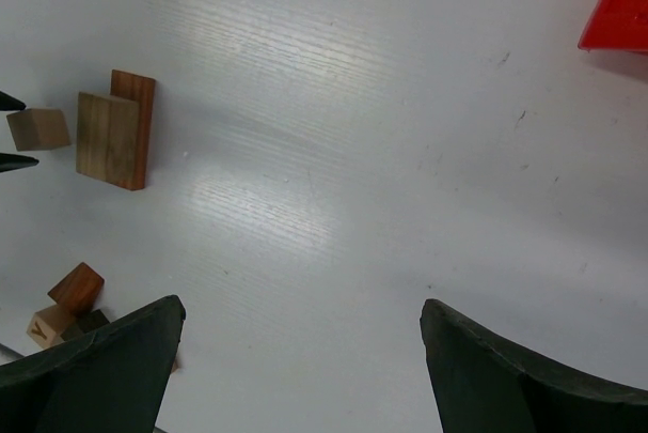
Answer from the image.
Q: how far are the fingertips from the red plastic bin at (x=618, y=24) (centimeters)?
20.3 centimeters.
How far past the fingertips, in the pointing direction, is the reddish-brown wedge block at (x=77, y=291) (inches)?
5.5 inches.
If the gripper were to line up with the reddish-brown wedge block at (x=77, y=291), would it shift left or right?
Left.
